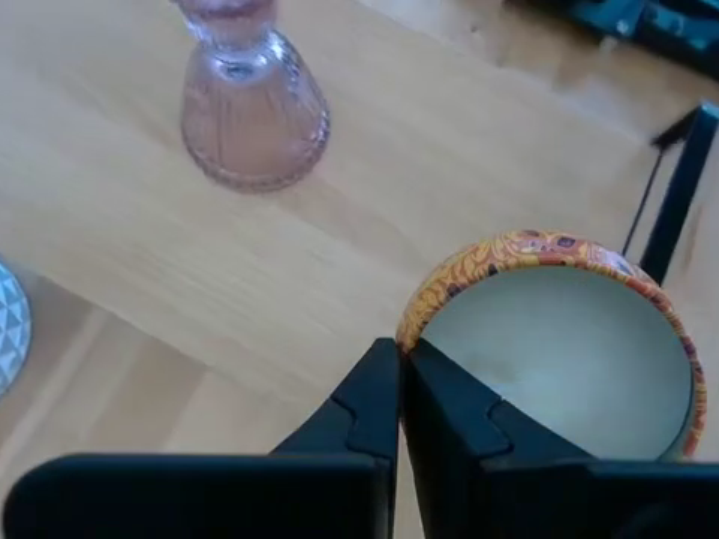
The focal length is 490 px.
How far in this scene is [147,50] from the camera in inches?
9.22

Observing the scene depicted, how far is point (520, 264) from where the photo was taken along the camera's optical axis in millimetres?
100

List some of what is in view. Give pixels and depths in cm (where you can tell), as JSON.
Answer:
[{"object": "pink holder", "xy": [249, 98]}, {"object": "raised shelf", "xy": [498, 135], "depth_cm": 23.8}, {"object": "orange-patterned tin", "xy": [550, 352], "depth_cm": 10.8}]

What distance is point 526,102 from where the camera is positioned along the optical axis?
0.244m

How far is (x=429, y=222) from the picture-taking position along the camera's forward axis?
223mm

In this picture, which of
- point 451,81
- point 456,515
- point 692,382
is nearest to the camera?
point 456,515

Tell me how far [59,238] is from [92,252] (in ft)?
0.052

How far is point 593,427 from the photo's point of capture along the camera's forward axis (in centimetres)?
10.5

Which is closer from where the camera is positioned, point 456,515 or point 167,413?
point 456,515

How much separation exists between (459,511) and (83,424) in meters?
0.334

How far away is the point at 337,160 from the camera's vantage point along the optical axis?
227 millimetres

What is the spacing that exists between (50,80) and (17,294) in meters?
0.164

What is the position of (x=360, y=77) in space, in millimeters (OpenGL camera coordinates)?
(0, 95, -240)

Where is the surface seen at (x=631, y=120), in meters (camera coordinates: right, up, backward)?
(0.235, 0.129, -0.421)

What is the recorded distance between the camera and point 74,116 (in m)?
0.222

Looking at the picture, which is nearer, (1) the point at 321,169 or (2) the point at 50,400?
(1) the point at 321,169

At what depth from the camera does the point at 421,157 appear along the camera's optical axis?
0.758 ft

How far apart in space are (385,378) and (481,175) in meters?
0.171
